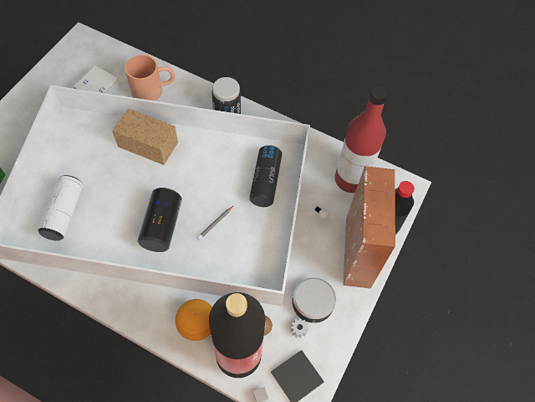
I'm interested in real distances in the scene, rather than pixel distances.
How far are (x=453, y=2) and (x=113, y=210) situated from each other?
1.997m

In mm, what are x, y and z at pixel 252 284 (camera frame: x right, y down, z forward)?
(-30, 170, 1131)

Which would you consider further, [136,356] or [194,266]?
[136,356]

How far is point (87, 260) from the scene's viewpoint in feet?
3.500

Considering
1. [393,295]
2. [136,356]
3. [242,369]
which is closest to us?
[242,369]

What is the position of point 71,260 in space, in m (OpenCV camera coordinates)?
(-0.381, 0.115, 1.077)

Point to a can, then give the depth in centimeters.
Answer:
(60,208), 114.1 centimeters

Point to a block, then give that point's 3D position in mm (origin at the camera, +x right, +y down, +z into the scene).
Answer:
(261, 394), at (-11, 353, 1010)

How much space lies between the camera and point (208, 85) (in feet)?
4.526

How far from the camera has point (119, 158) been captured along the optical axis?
1.264 metres

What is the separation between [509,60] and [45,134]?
193.8 centimetres

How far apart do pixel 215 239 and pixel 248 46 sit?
138.1cm

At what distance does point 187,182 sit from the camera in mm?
1239

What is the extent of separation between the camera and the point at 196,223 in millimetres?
1193

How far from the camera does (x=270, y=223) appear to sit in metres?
1.199

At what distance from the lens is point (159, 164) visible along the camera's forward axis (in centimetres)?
126.0

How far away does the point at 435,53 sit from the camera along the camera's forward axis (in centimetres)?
236.5

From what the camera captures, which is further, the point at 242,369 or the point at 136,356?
the point at 136,356

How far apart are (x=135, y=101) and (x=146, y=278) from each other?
417mm
